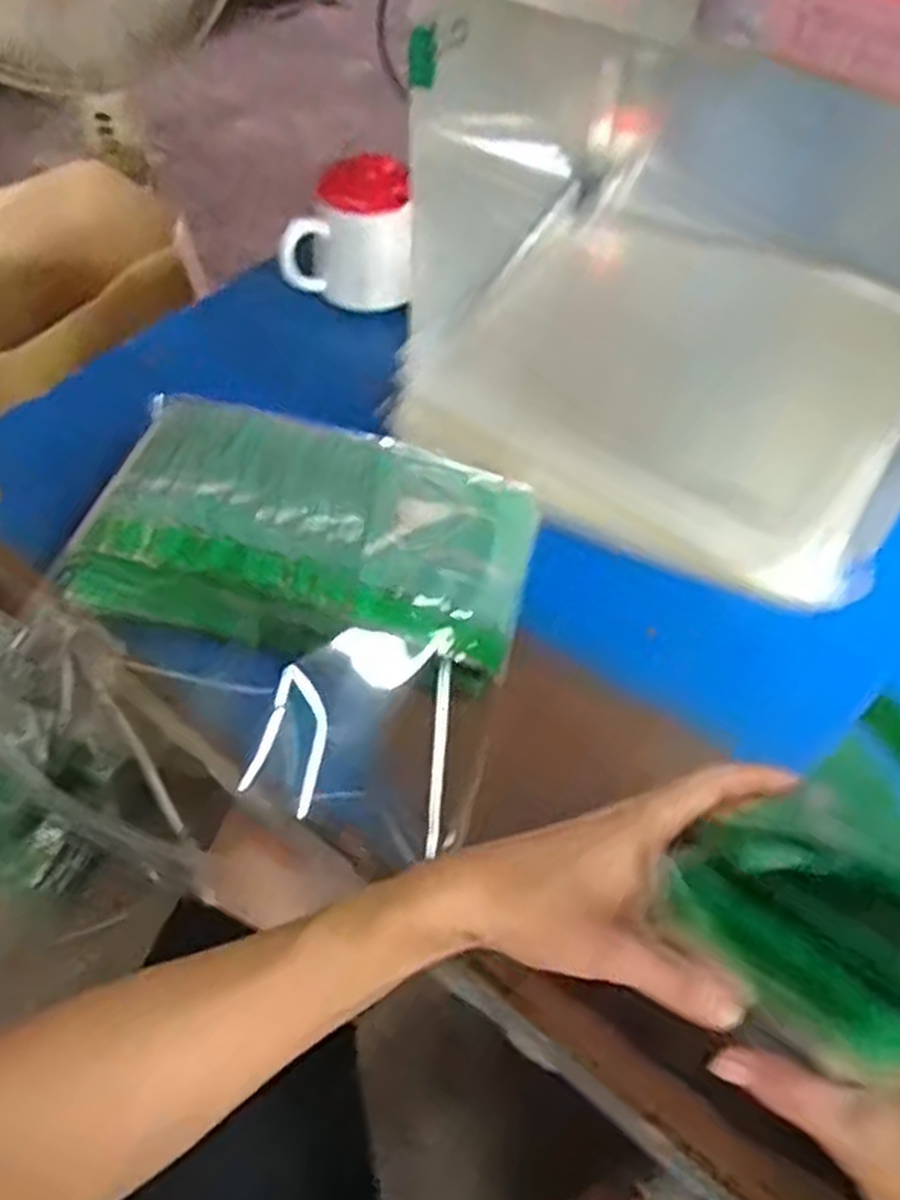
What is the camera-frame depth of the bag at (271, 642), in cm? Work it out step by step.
Opposite edges: (55, 558), (506, 670)
Physical size parallel to the image plane ≈ 27.5 cm
Apparent size = √((506 - 55)² + (670 - 558)²) = 465 px
Focal length ≈ 910 px
Distance from the camera = focal length · physical size / apparent size = 910 · 27.5 / 465 = 53.8 cm
